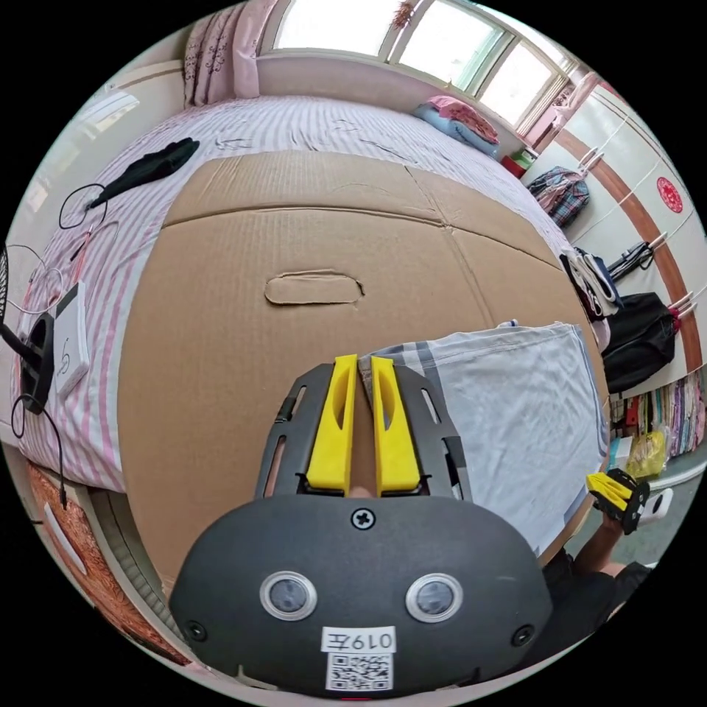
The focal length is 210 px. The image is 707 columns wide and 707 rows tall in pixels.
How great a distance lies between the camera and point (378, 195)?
353mm

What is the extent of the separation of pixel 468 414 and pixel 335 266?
0.876 feet

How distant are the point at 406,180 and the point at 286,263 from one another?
16.64 inches

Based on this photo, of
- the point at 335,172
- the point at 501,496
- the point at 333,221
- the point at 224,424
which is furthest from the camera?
the point at 335,172

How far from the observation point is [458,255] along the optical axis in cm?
35.1

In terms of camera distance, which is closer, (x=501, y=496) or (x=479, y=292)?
(x=501, y=496)

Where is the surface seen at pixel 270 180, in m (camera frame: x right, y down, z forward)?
(-0.176, -0.361, 0.304)

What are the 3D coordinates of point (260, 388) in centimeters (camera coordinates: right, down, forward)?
(-10.4, 3.1, 20.6)

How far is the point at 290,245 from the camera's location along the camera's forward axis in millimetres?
266

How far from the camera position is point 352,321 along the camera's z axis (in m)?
0.25

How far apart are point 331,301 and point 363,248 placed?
0.374 feet

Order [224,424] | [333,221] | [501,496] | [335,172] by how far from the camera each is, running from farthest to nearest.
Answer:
[335,172] > [333,221] > [501,496] > [224,424]

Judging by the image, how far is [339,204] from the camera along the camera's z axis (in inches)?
12.49

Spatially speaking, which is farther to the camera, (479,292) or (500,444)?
(479,292)

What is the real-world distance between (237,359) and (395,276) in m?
0.24

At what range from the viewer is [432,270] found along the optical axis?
1.038 ft

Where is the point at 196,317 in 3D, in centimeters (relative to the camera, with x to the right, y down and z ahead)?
(-20.0, -5.1, 20.8)

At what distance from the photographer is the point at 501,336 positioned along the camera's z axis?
292 mm

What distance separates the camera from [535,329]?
1.097 feet

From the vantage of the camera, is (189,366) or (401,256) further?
(401,256)

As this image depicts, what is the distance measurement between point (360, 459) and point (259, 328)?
18.5 cm

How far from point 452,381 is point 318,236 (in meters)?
0.28

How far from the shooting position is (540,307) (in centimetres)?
39.0
